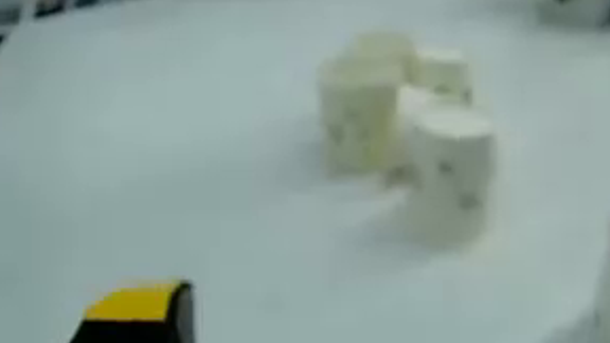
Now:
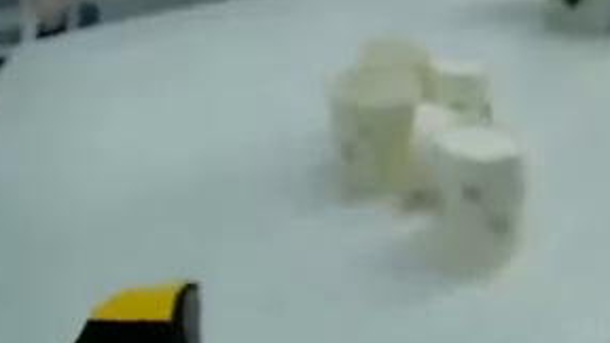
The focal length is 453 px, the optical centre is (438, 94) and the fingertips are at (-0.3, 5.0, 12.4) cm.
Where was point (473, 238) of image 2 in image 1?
[446, 214]
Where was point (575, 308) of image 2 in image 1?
[539, 285]
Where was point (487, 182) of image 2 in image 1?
[460, 159]
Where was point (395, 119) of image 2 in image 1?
[379, 101]
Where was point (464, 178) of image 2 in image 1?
[439, 155]
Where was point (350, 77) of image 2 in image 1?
[339, 63]
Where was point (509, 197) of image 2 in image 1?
[480, 175]
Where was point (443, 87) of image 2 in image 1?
[427, 72]
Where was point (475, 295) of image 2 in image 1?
[449, 267]
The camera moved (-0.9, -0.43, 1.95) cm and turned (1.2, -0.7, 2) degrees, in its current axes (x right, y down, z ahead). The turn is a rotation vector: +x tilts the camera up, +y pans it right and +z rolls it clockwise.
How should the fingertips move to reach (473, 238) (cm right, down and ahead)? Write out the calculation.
Same point in image 1: (446, 214)
Lens distortion: small
Corrected for the turn = (446, 214) rotated by (-1.2, 0.7, -2) degrees = (456, 224)
Disparity in x = 456 - 473 = -17 px
Pixels from centre = 456 - 438 = 18 px
Depth = (focal length × move right - pixels from centre × move ahead) / disparity = (453 × (-0.9) - 18 × 1.95) / (-17) = (-407.7 - 35.1) / (-17) = -442.8 / (-17) = 26.0 cm
Right of the camera ≈ 2.1 cm
Down from the camera ≈ 8.6 cm
Offset = (right, down, depth) - fingertips = (2.1, 8.6, 26.0) - (-0.3, 5.0, 12.4) = (2.4, 3.6, 13.6) cm
Between the fingers? no
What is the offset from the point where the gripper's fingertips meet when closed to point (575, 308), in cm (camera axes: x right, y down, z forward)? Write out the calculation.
Same point in image 1: (539, 285)
Lens distortion: too large to triangulate
Depth by eye ≈ 24.3 cm
Right of the camera ≈ 8.3 cm
Down from the camera ≈ 12.9 cm
Offset = (right, down, depth) - fingertips = (8.3, 12.9, 24.3) - (-0.3, 5.0, 12.4) = (8.6, 7.9, 11.9) cm
Between the fingers? no
